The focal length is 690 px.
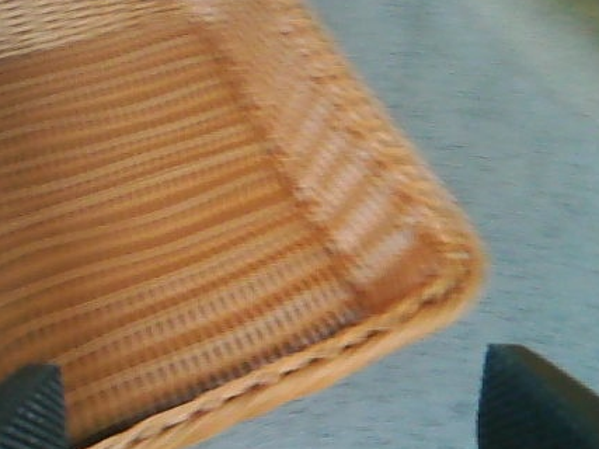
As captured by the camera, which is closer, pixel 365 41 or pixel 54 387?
pixel 54 387

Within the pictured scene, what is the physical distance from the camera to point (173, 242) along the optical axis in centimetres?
34.9

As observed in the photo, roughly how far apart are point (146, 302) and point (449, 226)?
146 mm

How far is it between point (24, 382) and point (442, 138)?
34.7 centimetres

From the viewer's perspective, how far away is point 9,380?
9.8 cm

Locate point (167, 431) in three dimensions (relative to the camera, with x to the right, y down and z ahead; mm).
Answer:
(-44, 70, 232)

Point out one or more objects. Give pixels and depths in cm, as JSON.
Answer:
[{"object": "brown wicker basket", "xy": [122, 228], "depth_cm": 35.5}]

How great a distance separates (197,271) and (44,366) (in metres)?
0.24

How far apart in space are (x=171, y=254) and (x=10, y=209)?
93 mm

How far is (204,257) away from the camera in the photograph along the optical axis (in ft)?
1.13

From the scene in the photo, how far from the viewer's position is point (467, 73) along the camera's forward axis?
447 mm

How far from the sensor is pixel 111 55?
1.433ft

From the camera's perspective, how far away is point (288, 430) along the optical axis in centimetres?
30.1

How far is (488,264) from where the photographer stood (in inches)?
14.03

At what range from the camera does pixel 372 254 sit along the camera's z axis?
0.33 meters

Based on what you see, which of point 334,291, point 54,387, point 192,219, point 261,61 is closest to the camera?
point 54,387

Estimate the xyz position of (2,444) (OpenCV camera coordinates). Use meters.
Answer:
(-0.037, 0.027, 0.085)

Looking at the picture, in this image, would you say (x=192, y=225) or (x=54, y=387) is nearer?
(x=54, y=387)
